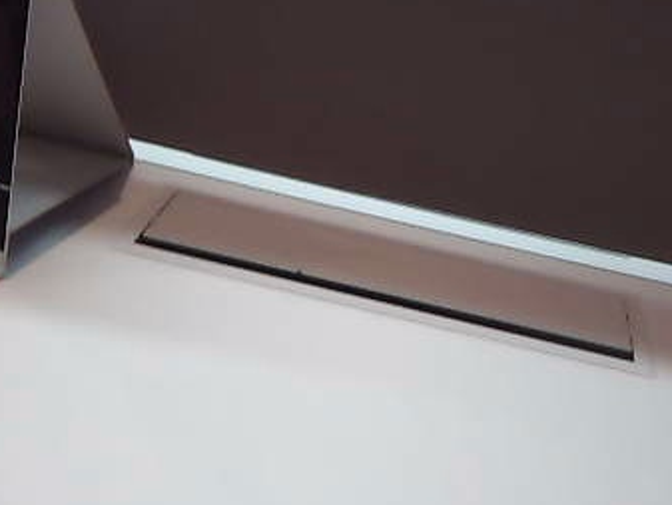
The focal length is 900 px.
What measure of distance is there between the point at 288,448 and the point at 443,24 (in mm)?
353

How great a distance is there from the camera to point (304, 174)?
2.537ft

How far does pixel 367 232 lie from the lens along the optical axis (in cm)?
74.8

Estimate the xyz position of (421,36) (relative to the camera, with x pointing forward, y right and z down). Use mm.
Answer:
(697, 65, -160)

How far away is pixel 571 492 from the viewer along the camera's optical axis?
0.50 m

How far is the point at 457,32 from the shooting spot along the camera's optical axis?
0.69 m

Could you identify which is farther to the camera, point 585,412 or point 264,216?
point 264,216

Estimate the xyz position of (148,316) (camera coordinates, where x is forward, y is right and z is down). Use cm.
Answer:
(59.0, -12.1, 4.2)

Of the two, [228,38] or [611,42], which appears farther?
[228,38]

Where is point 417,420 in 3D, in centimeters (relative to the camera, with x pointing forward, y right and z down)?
(54.0, 4.9, 10.1)

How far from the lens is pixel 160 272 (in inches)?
25.21

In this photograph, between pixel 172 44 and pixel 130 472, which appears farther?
pixel 172 44

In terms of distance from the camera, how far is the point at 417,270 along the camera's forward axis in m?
0.71

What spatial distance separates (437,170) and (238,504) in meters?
0.38

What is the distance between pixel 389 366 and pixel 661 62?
306mm

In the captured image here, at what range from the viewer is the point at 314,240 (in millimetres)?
722

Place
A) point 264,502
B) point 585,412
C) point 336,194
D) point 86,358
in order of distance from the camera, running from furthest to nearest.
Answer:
point 336,194
point 585,412
point 86,358
point 264,502

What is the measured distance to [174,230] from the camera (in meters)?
0.70

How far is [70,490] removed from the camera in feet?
1.46

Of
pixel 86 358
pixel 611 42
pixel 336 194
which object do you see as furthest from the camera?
pixel 336 194

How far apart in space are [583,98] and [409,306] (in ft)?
0.68

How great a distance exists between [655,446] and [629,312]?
17.0 cm
